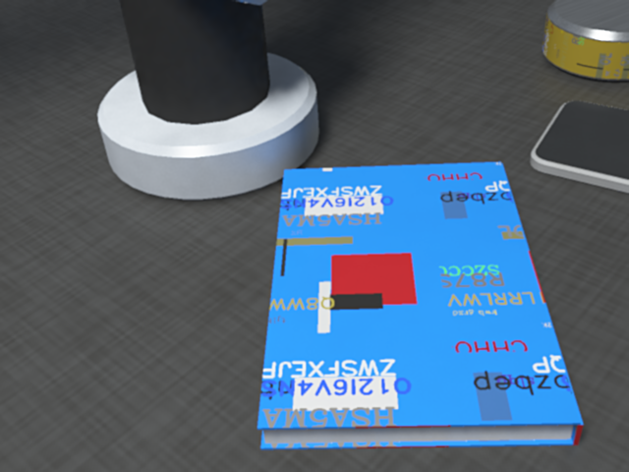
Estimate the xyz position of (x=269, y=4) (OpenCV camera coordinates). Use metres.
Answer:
(-0.038, -0.197, 0.639)

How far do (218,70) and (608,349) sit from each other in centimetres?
23.5

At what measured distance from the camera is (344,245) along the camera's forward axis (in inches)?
14.13

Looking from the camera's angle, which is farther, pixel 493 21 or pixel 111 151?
pixel 493 21

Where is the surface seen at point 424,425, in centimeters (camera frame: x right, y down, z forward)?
(4.0, 6.9, 27.5)

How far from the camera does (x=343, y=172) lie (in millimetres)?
408

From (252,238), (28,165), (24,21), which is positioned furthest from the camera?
(24,21)

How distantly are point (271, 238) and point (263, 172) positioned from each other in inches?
1.77

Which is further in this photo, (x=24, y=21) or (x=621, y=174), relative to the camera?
(x=24, y=21)

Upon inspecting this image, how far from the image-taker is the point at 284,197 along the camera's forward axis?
1.289 feet

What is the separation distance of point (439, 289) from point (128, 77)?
0.249 m

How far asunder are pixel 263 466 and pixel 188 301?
101 millimetres

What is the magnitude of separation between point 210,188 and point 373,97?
14.7 cm

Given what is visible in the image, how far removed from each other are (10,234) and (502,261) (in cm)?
25.7

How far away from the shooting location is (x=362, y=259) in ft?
1.149

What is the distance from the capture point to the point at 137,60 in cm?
40.7

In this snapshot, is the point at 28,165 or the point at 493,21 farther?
the point at 493,21

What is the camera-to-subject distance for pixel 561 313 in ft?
1.094

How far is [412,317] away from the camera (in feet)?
1.045

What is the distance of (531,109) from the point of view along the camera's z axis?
1.558ft

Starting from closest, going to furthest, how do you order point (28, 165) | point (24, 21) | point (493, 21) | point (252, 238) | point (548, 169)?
point (252, 238) < point (548, 169) < point (28, 165) < point (493, 21) < point (24, 21)

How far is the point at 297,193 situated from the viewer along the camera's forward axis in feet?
1.296

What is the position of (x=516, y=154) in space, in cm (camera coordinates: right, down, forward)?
(11.7, -4.7, 43.5)
